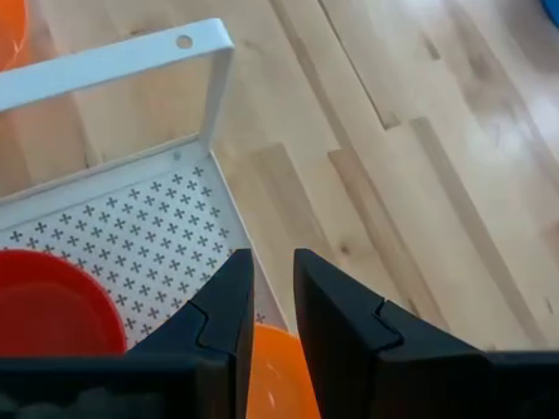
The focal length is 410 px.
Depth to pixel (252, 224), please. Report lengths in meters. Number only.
0.30
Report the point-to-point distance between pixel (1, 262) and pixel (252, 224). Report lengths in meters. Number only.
0.16
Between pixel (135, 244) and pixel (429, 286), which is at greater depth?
pixel (429, 286)
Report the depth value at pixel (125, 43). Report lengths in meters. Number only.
0.16
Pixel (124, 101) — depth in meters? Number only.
0.29
